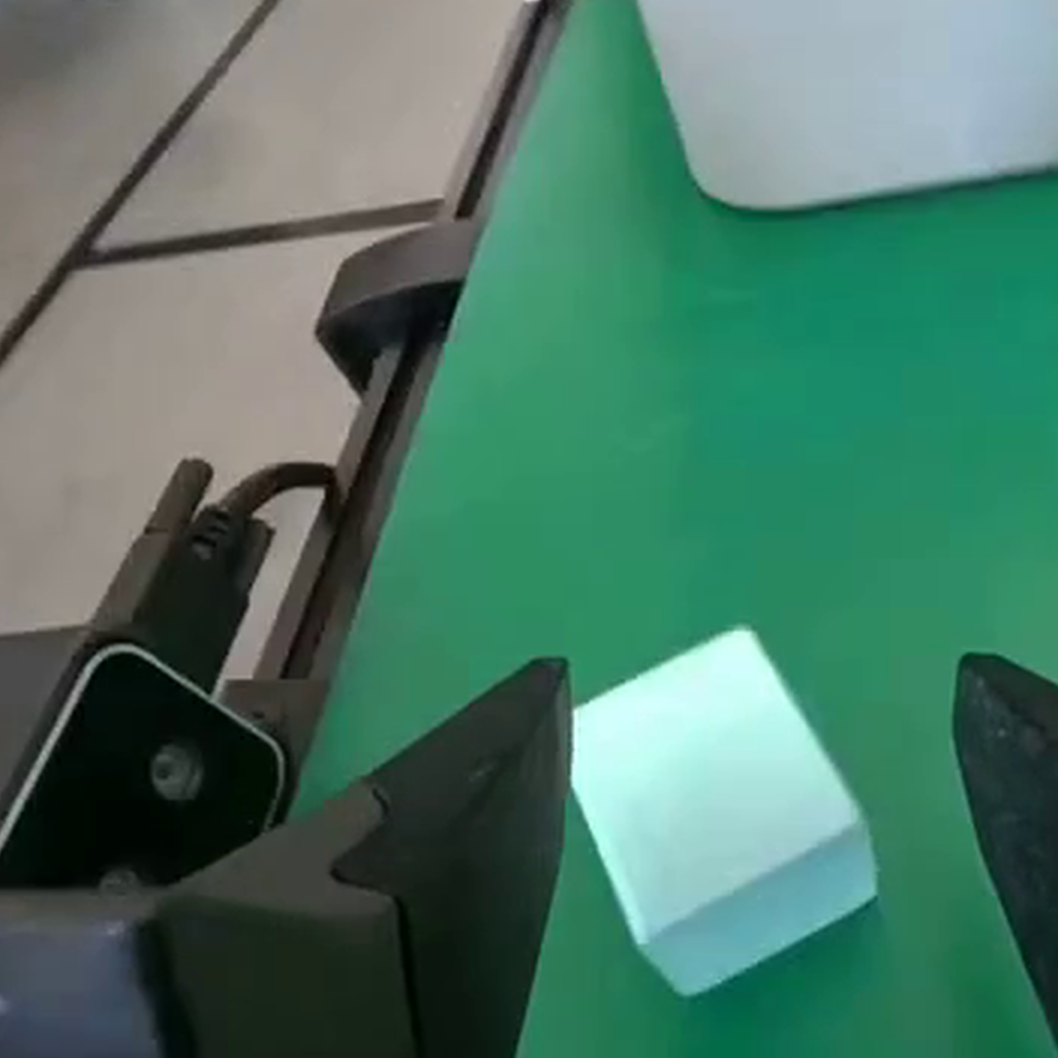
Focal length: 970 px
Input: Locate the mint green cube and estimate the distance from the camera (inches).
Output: [722, 810], 4.5 inches
